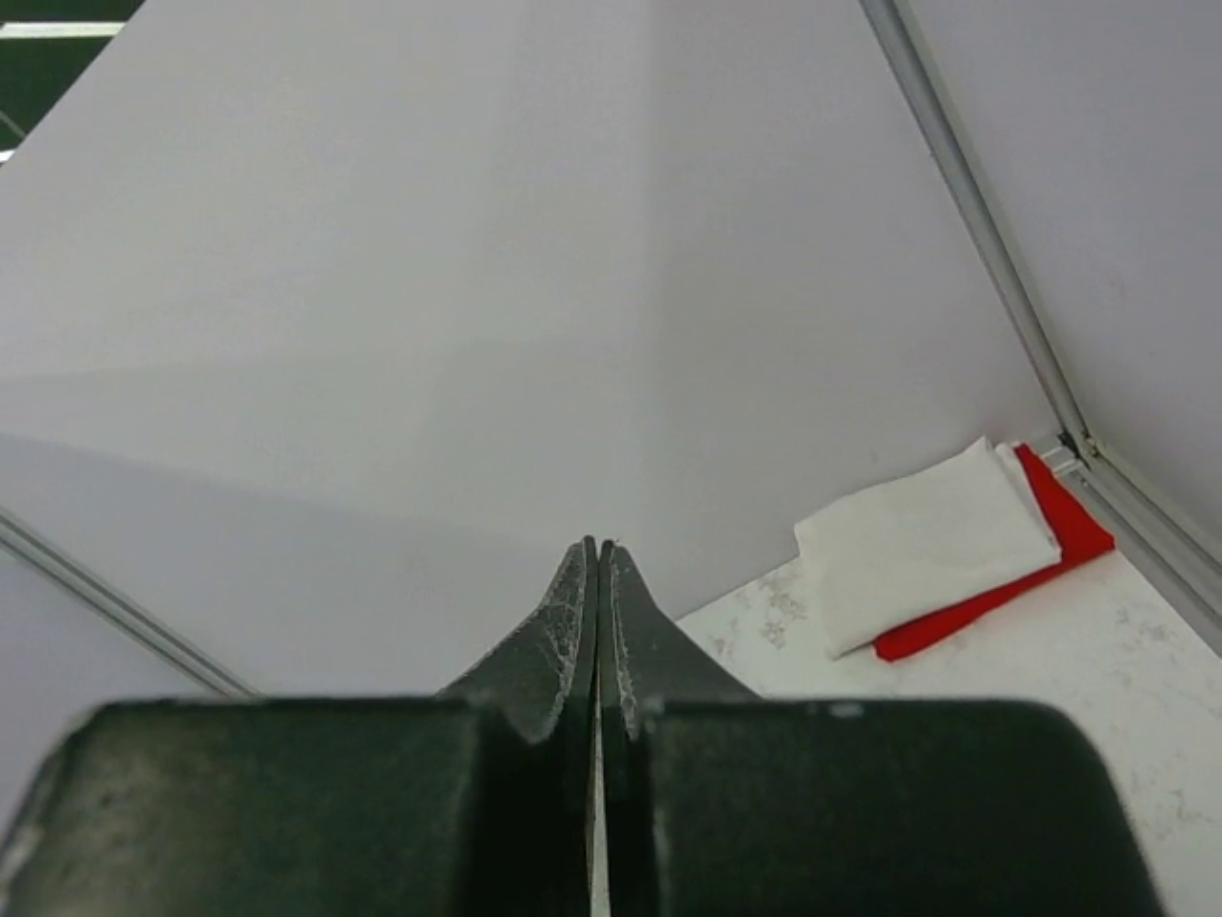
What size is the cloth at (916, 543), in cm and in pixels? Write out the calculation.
Real size ~ 25.2 cm
Opposite edges: (810, 589), (1024, 498)
Size in the image = sqrt((1024 - 810)**2 + (589 - 498)**2) = 233 px
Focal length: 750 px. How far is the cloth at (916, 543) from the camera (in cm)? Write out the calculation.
Distance = focal length * real size / size in the image = 750 * 25.2 / 233 = 81.1 cm
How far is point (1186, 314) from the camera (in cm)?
50.8
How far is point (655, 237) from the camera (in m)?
0.793
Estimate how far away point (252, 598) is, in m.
1.057
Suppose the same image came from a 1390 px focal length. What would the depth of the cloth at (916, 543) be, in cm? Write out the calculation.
Distance = focal length * real size / size in the image = 1390 * 25.2 / 233 = 150.3 cm
